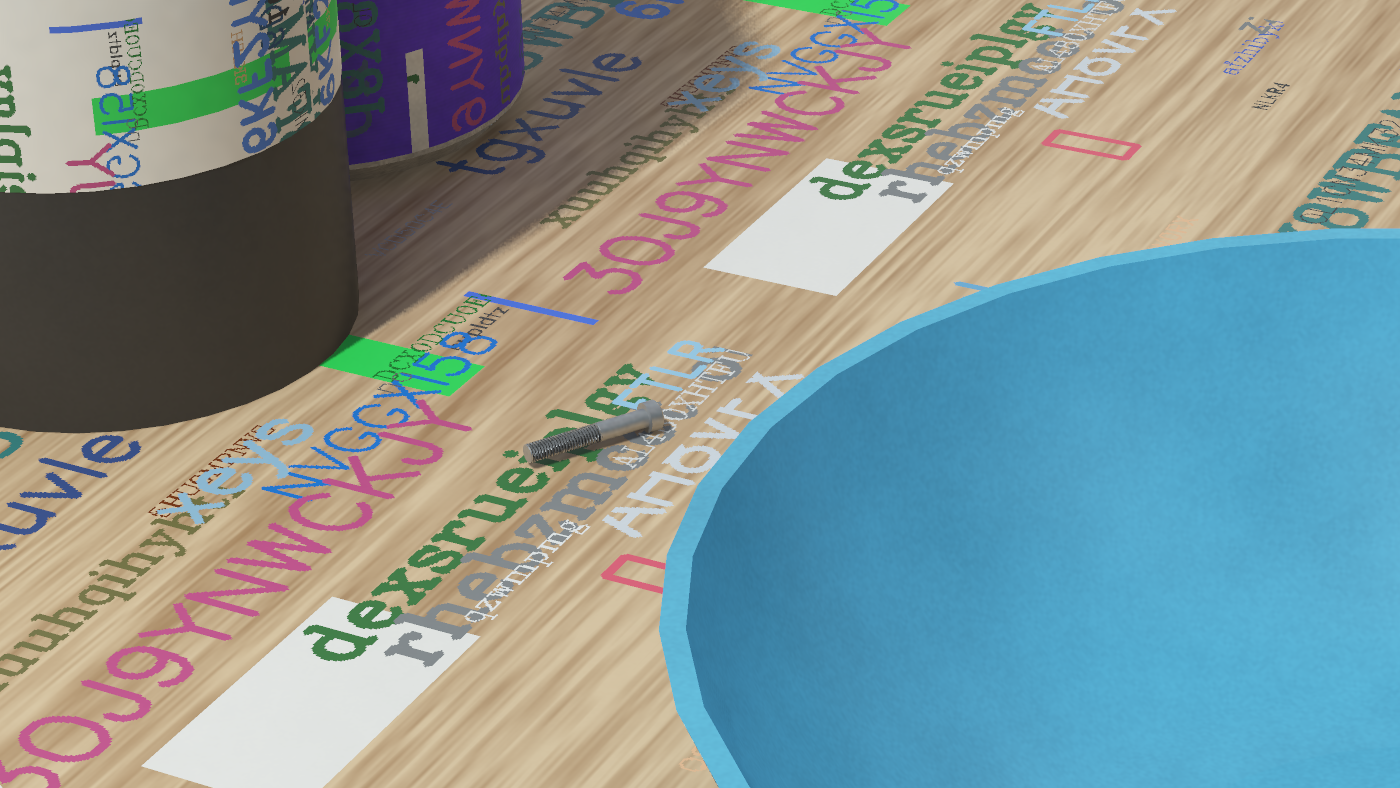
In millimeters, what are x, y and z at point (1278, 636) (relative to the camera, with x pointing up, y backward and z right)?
(-31, -476, 75)

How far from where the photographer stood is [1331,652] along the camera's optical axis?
0.475m

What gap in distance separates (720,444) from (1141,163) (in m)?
0.118

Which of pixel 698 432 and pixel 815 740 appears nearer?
pixel 815 740

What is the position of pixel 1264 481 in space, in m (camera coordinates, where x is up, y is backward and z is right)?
(-0.012, -0.484, 0.074)

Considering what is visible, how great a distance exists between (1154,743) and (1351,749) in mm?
25

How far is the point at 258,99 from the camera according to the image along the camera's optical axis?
1.770ft

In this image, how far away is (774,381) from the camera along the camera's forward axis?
1.839 ft

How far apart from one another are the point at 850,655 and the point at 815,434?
0.028 meters

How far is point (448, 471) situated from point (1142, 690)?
0.120 meters

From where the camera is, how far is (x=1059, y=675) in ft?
1.524

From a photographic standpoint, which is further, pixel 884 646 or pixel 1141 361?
pixel 1141 361

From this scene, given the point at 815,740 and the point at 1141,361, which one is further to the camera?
the point at 1141,361

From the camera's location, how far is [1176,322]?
0.484 metres

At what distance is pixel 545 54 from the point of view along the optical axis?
0.672m

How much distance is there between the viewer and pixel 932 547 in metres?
0.463

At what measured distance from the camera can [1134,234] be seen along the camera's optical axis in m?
0.602
